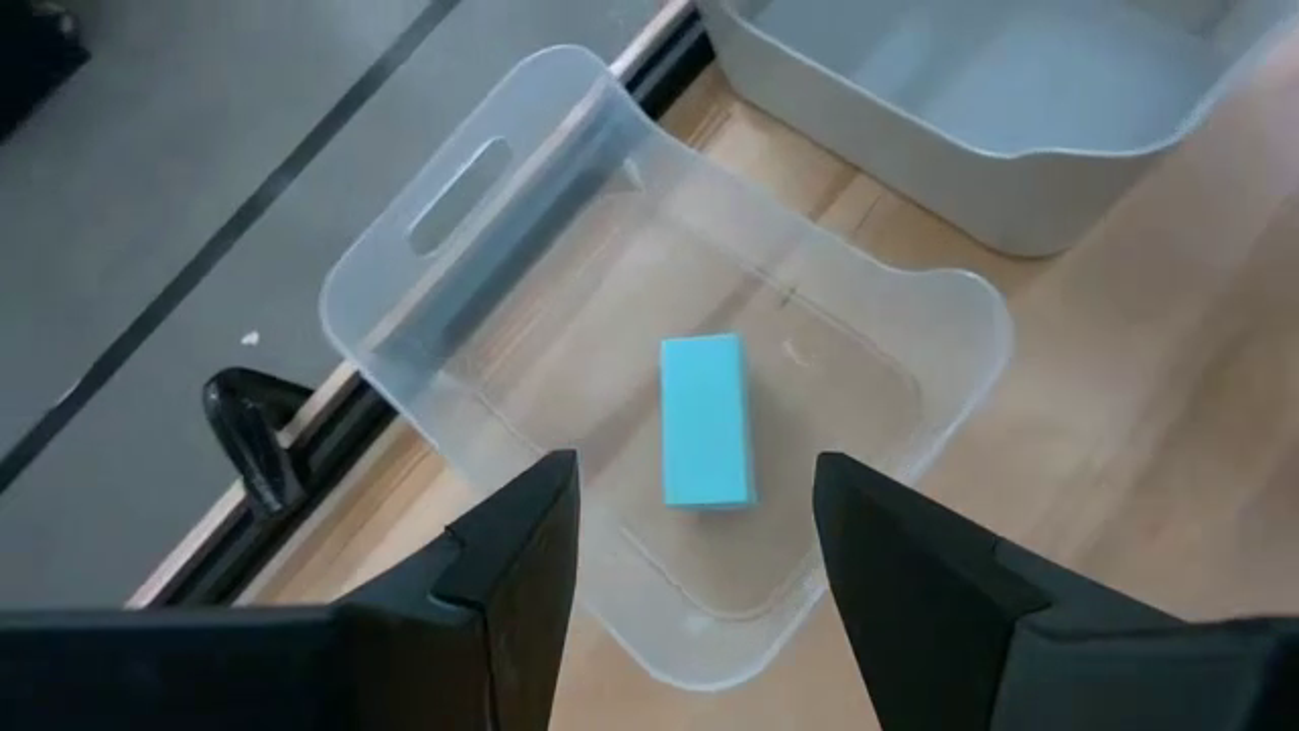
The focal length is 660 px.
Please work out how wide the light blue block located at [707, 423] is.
3.0 centimeters
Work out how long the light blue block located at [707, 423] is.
6.1 centimeters
